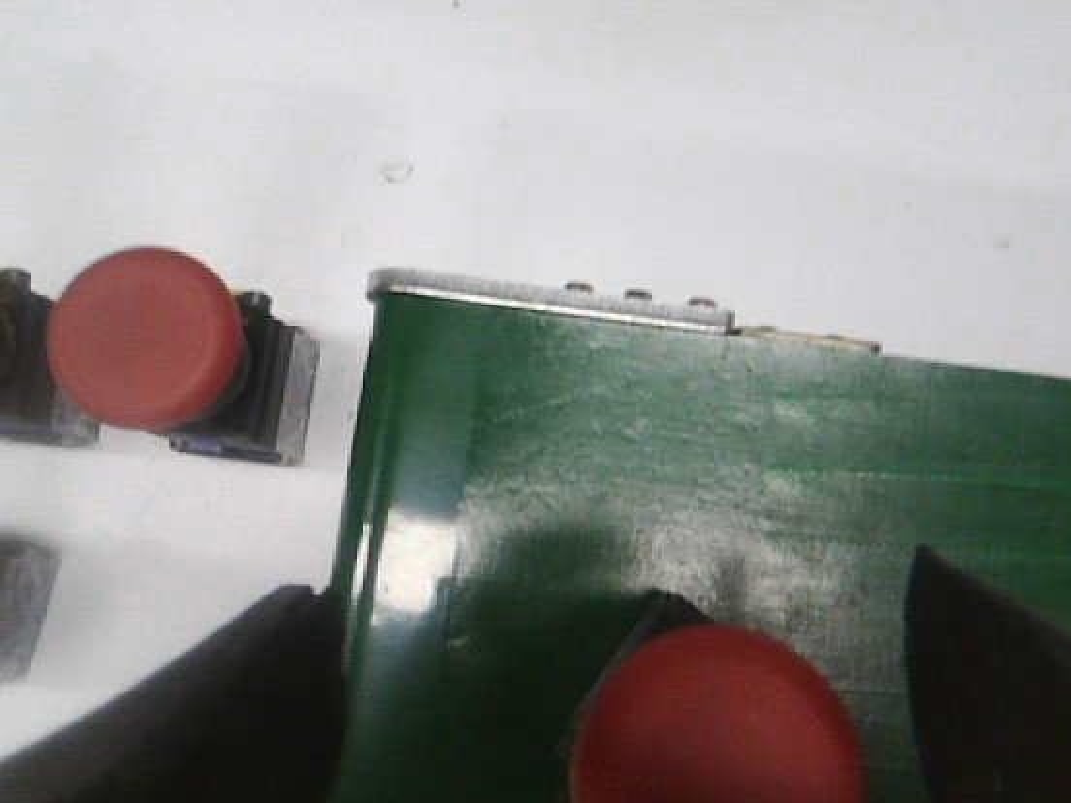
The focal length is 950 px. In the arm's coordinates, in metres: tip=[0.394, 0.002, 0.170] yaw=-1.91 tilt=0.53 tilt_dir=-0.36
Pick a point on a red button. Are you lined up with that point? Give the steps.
Red button: at (144, 330)
Where the gripper would land: (618, 696)
Error right in the image ≈ -0.097 m
Error up in the image ≈ 0.064 m
Image right, in the arm's axes = (cos(yaw), sin(yaw)) = (cos(-1.91), sin(-1.91)) = (-0.333, -0.943)
Image up, in the arm's axes = (-sin(yaw), cos(yaw)) = (0.943, -0.333)
Move = error right · image right + error up · image up = -0.097 · (-0.333, -0.943) + 0.064 · (0.943, -0.333) = (0.093, 0.070) m
Goal = tip + move = (0.394, 0.002) + (0.093, 0.070) = (0.487, 0.072) m
Distance to move = √(0.093² + 0.070²) = 0.116 m
Lined up (within 0.02 m)? 0.116 ≥ 0.02, so no
